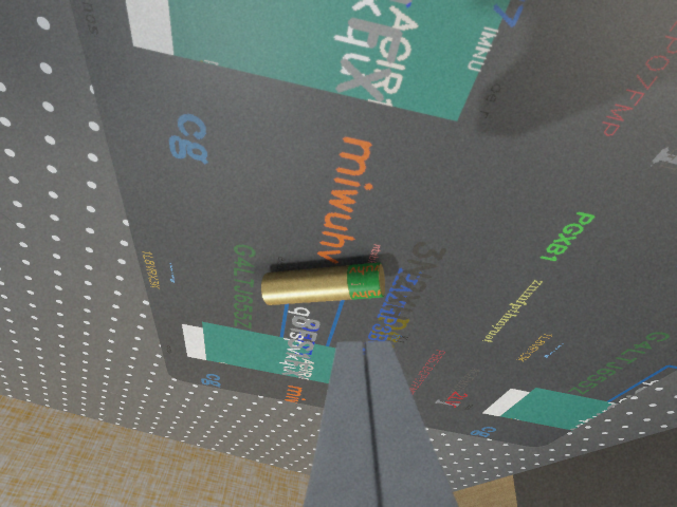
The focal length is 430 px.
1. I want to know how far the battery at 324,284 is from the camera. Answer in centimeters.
roughly 22.0 centimetres
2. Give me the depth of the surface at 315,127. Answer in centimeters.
roughly 17.0 centimetres
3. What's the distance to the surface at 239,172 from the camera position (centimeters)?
roughly 19.2 centimetres
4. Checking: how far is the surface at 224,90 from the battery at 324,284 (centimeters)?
roughly 10.4 centimetres
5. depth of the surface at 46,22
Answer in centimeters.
roughly 15.5 centimetres
